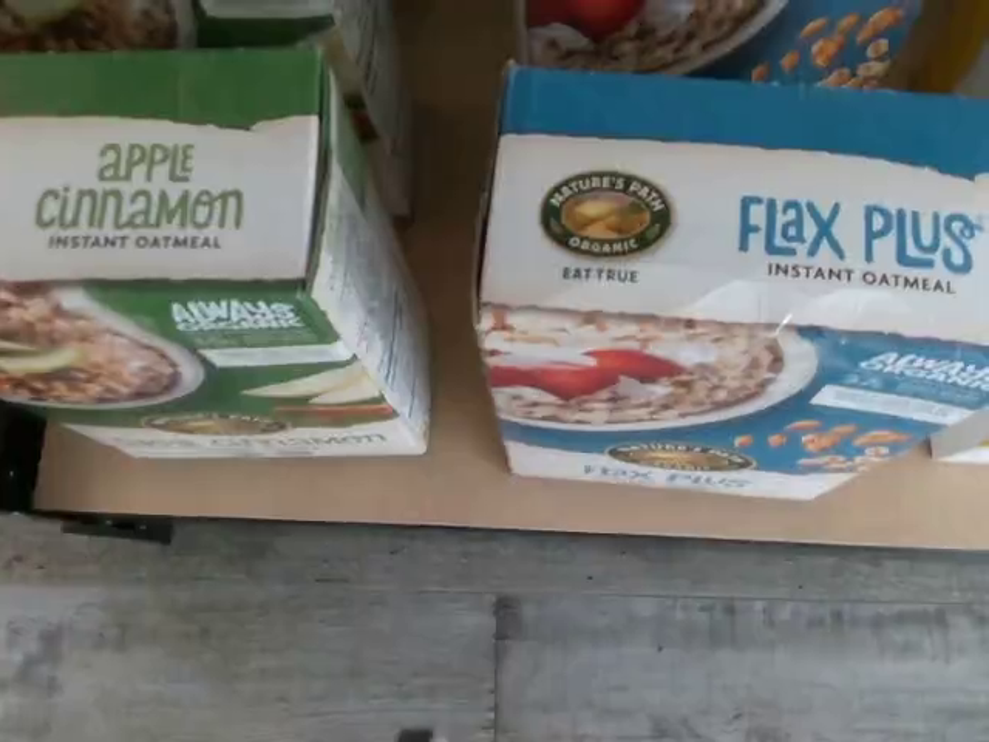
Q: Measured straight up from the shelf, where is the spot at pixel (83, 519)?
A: 0.0 cm
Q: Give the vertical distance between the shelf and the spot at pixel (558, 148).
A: 20.3 cm
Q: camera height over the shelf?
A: 40.0 cm
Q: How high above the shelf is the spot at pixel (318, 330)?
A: 18.0 cm
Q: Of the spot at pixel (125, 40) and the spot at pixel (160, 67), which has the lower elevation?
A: the spot at pixel (125, 40)
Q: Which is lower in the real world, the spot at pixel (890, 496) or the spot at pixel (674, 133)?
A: the spot at pixel (890, 496)
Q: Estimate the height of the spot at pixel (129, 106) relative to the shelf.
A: 20.0 cm
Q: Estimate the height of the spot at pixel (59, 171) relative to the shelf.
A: 20.1 cm
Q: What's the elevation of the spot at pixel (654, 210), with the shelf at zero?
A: 20.4 cm
